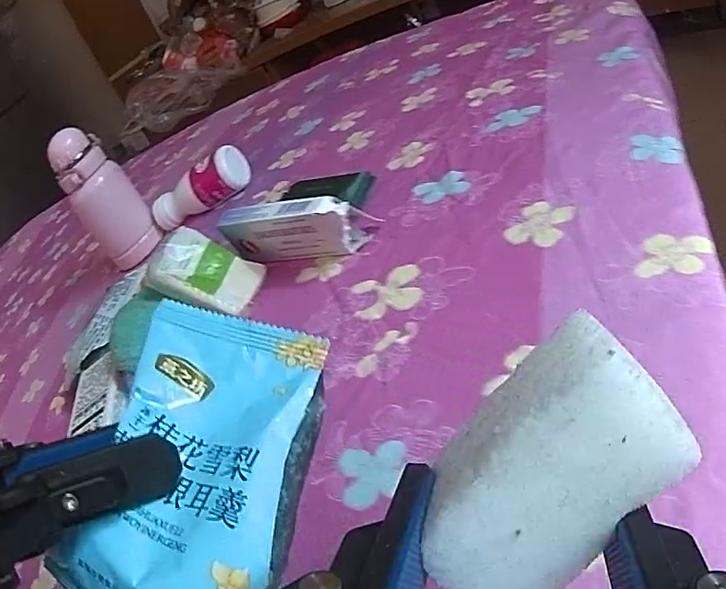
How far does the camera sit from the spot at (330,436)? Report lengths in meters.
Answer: That's 0.268 m.
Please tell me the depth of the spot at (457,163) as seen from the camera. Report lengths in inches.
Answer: Estimated at 15.6 in.
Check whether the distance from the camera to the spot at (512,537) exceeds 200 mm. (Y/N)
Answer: N
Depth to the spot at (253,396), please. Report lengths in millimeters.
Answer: Approximately 184 mm.
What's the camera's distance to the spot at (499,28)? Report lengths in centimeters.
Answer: Close to 60.3 cm.
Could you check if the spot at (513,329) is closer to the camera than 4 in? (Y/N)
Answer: N
